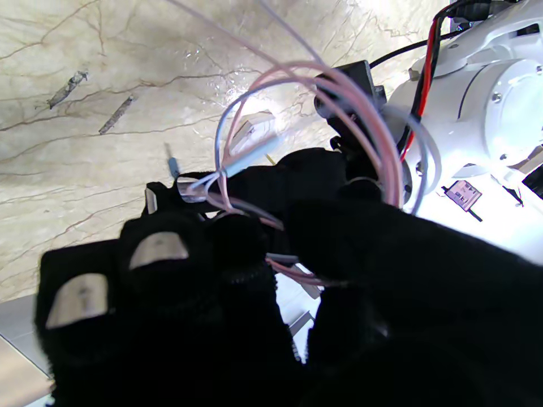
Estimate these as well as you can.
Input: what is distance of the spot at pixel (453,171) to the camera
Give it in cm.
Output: 24.8 cm
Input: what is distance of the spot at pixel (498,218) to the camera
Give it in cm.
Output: 356.4 cm
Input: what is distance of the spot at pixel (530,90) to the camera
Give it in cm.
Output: 22.7 cm
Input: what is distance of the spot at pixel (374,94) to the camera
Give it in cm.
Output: 22.4 cm
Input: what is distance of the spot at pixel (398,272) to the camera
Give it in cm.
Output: 6.4 cm
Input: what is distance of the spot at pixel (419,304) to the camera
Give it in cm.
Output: 5.9 cm
